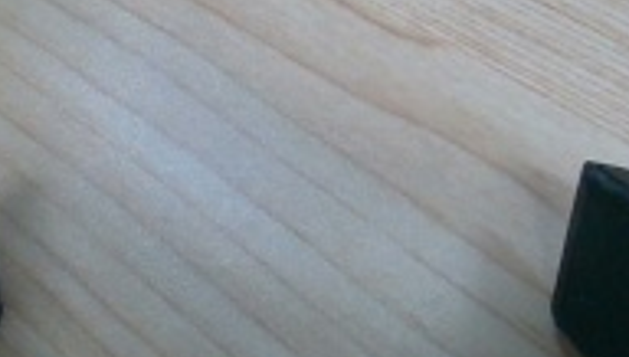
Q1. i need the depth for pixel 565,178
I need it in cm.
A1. 11.8 cm

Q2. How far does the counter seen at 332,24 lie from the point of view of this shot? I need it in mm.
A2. 126 mm

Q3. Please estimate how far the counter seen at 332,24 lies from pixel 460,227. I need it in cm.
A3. 4.2 cm

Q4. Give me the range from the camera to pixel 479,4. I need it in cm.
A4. 13.2 cm

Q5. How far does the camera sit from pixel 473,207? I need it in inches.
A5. 4.5 in

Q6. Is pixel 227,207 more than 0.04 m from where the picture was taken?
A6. yes

